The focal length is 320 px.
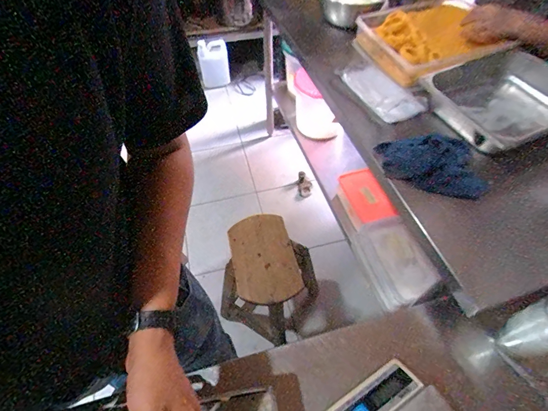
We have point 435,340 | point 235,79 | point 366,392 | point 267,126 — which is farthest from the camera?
point 235,79

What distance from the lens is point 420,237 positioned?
3.291 ft

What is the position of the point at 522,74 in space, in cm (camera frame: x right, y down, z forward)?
(64.0, -33.7, 82.5)

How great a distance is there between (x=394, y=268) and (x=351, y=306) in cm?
45.7

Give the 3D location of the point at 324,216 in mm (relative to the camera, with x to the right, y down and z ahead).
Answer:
(245, 55, 1561)

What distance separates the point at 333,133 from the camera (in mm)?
1388

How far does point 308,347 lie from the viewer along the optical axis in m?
0.559

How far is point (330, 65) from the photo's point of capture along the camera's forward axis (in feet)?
2.770

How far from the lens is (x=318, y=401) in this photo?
0.508 meters

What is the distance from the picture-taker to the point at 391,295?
96.0 cm

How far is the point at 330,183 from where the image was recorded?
4.128ft

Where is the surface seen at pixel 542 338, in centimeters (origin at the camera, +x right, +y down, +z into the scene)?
(39.9, 19.8, 47.7)

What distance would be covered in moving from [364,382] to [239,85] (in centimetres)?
200.5

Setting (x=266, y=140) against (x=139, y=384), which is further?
(x=266, y=140)

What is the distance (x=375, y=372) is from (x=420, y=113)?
0.582 m

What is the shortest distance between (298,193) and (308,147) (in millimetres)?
336

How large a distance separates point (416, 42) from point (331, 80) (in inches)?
9.02

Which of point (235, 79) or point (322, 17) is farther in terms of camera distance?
point (235, 79)

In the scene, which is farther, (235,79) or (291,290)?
(235,79)

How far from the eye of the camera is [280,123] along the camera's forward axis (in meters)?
1.831

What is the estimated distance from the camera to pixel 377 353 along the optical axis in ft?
1.780

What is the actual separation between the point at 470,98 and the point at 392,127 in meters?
0.296

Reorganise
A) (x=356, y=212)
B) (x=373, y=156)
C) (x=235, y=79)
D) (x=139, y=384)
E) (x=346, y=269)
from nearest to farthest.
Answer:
(x=139, y=384)
(x=373, y=156)
(x=356, y=212)
(x=346, y=269)
(x=235, y=79)
